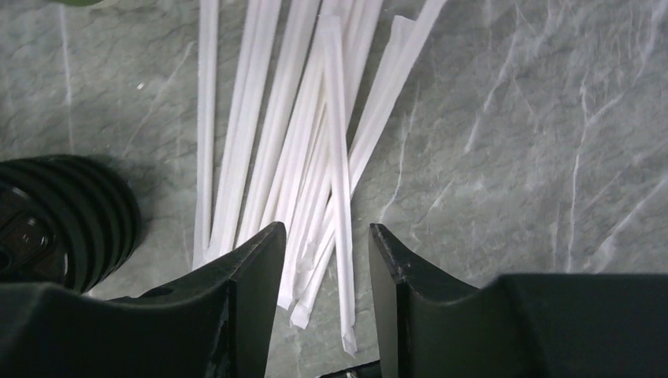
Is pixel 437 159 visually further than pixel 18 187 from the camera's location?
Yes

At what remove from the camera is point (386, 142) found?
234 millimetres

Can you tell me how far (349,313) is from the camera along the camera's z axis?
25.9 cm

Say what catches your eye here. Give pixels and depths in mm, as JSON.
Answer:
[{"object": "straws", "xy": [315, 118], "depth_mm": 220}]

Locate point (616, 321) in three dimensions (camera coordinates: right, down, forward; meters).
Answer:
(0.025, 0.012, 0.031)

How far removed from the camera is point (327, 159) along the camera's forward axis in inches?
8.94

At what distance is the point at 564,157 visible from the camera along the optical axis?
236 millimetres

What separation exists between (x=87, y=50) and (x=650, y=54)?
0.370 metres

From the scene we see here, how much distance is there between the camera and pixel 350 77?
0.707ft

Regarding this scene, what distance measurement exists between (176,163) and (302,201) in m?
0.092

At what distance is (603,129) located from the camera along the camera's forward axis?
0.232 meters

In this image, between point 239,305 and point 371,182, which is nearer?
point 239,305

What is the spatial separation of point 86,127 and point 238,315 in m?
0.228

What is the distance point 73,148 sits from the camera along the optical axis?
23.6 cm

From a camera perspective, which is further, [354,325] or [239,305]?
[354,325]

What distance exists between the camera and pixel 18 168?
0.577ft

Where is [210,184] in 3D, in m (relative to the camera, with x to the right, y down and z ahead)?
(-0.090, -0.002, 0.238)

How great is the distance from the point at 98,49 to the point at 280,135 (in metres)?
0.132
